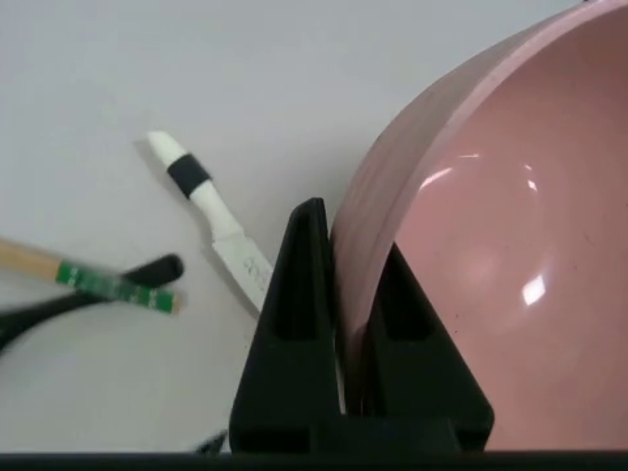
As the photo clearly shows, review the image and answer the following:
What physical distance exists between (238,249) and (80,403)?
0.441ft

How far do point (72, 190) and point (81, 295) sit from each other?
0.077 meters

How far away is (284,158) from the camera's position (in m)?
0.346

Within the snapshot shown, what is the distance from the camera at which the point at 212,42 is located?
36.6cm

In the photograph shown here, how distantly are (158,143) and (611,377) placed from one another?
292mm

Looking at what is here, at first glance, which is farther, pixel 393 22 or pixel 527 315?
pixel 393 22

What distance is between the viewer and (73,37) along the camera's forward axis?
33.0cm

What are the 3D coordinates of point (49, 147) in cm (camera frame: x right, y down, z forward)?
(-18.6, -6.2, 29.4)

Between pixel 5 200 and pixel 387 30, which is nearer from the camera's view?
pixel 5 200

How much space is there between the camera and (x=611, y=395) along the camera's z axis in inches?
6.06

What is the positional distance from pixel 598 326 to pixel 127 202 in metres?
0.280

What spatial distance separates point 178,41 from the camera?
1.170 ft

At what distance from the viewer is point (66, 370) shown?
251 mm

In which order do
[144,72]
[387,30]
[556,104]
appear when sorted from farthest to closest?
[387,30] → [144,72] → [556,104]

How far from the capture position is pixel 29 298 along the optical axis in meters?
0.257

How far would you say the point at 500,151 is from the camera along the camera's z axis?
0.515ft

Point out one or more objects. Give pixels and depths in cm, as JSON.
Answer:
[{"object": "white knife", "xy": [213, 219], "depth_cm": 30.0}]

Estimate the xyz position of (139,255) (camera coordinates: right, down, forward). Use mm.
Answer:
(-119, 14, 287)
